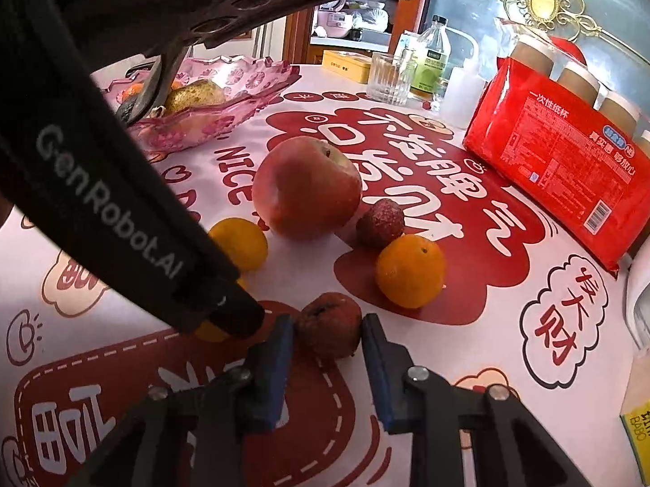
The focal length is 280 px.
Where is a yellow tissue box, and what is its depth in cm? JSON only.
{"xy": [352, 64], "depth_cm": 50.5}
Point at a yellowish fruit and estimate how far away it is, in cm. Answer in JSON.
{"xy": [412, 265], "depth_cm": 13.7}
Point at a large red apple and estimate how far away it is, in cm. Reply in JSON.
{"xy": [307, 186], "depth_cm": 14.3}
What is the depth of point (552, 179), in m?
0.243
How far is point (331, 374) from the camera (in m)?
0.123
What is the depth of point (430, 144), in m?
0.328
